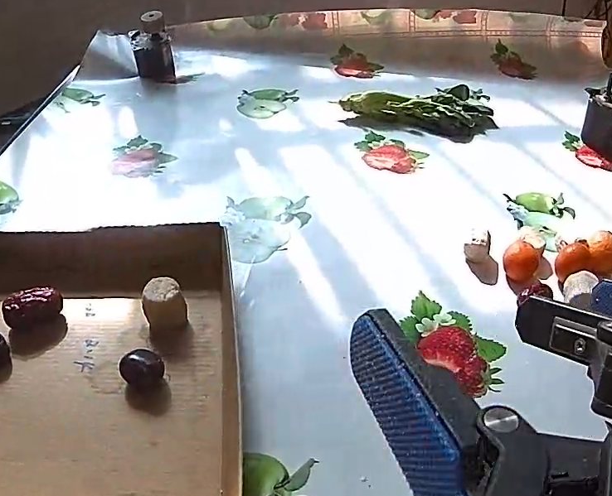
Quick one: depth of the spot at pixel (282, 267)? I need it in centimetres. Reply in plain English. The spot at pixel (282, 267) has a depth from the camera of 39 cm.
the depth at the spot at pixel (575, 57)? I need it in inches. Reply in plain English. The depth of the spot at pixel (575, 57) is 29 in.
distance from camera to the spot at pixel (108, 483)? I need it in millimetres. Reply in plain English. Along the camera's viewing axis, the spot at pixel (108, 483) is 241 mm out.
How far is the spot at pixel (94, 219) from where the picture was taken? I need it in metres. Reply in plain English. The spot at pixel (94, 219) lies at roughly 0.43 m from the camera.
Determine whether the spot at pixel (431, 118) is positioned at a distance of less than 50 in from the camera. yes
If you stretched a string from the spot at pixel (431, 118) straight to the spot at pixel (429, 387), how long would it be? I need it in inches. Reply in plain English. The spot at pixel (431, 118) and the spot at pixel (429, 387) sit about 20 in from each other.
